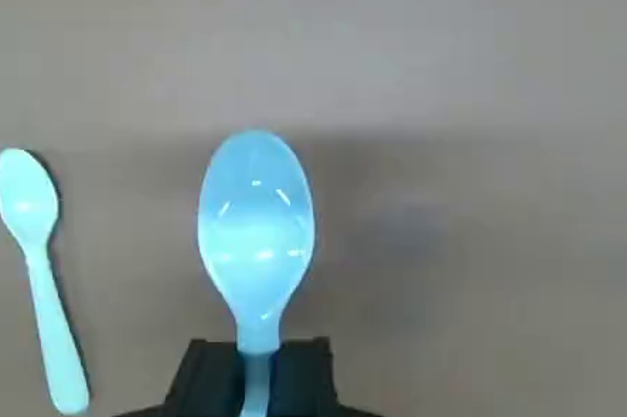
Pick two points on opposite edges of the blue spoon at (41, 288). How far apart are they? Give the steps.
Physical span ~ 15.5 cm
Edges: (19, 150), (61, 412)
Span in pixels = sqrt((61 - 19)**2 + (412 - 150)**2) = 265 px
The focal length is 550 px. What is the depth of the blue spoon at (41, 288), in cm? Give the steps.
Distance from the camera = focal length * physical span / span in pixels = 550 * 15.5 / 265 = 32.2 cm
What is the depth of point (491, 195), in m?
0.300
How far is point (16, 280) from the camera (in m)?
0.314
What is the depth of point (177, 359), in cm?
31.9
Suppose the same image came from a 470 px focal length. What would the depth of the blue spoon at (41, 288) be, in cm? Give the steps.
Distance from the camera = focal length * physical span / span in pixels = 470 * 15.5 / 265 = 27.5 cm
